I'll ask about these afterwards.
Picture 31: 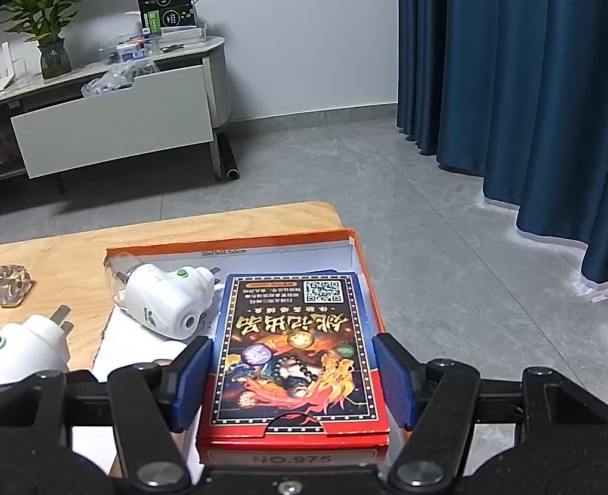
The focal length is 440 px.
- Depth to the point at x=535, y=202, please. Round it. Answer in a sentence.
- The range from the camera to the point at x=535, y=202 is 1.02 m.
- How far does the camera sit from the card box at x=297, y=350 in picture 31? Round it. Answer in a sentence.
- Judging by eye, the card box at x=297, y=350 in picture 31 is 0.13 m from the camera.
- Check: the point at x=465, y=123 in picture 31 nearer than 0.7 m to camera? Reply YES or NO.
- NO.
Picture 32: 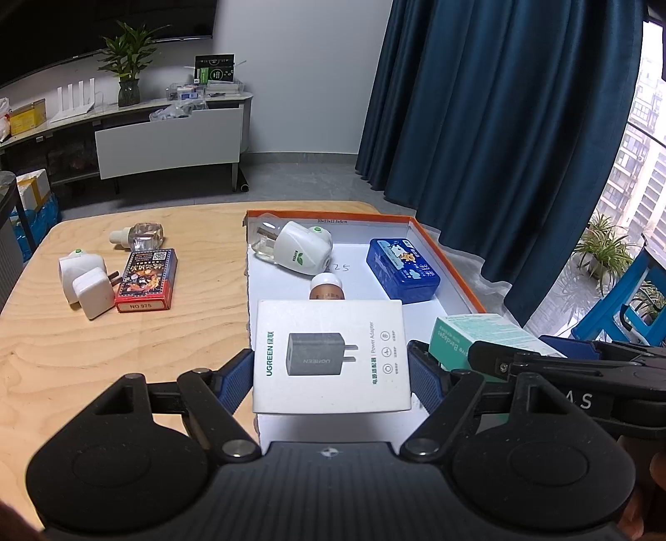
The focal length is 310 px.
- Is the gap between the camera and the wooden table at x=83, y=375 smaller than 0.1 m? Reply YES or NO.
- NO.
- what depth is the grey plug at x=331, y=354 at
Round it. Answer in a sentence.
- The camera depth at the grey plug at x=331, y=354 is 0.14 m.
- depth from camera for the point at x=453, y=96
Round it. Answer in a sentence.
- The distance between the camera and the point at x=453, y=96 comes out to 1.03 m.
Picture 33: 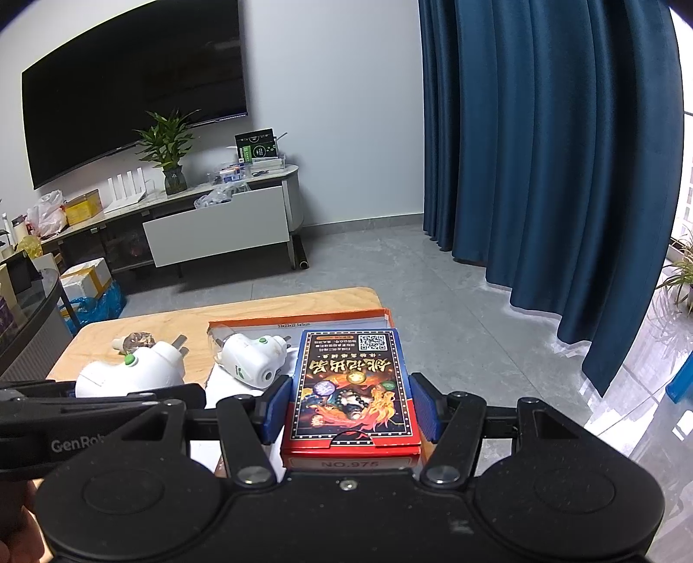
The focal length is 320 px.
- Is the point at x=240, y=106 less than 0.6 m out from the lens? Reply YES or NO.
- NO.
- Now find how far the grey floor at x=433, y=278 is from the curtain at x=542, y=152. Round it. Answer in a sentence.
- The curtain at x=542, y=152 and the grey floor at x=433, y=278 are 0.70 m apart.
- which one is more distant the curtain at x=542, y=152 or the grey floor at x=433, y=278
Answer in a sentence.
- Seen from the camera, of the curtain at x=542, y=152 and the grey floor at x=433, y=278 the further one is the grey floor.
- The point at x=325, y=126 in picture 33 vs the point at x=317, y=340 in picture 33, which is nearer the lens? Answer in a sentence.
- Weighing the point at x=325, y=126 in picture 33 against the point at x=317, y=340 in picture 33 for camera distance, the nearer is the point at x=317, y=340 in picture 33.
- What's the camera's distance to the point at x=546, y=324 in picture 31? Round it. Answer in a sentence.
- The point at x=546, y=324 in picture 31 sits 0.83 m from the camera.
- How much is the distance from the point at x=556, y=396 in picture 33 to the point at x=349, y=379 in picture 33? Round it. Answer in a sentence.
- The distance separating the point at x=556, y=396 in picture 33 and the point at x=349, y=379 in picture 33 is roughly 0.85 m.
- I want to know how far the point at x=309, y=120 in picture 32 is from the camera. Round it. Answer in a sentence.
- The depth of the point at x=309, y=120 in picture 32 is 1.56 m.
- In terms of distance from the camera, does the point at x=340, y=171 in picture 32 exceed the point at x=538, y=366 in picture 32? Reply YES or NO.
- YES.
